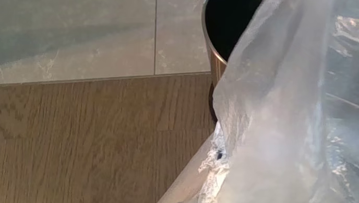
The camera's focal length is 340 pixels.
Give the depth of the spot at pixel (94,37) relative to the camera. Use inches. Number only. 34.1
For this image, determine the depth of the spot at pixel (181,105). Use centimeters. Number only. 76.3
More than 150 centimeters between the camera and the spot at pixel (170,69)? No.
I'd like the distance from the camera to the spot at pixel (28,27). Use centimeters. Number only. 91.0
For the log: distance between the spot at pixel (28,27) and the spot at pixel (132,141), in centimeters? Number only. 41.3
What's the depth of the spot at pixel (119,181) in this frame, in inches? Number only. 28.3
